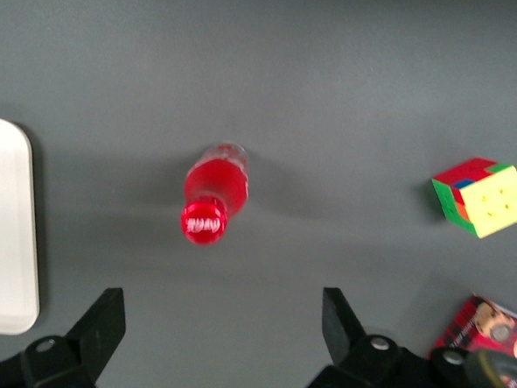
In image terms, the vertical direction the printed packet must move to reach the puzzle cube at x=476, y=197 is up.
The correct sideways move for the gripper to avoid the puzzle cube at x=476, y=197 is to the left.
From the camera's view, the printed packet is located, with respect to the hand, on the right.
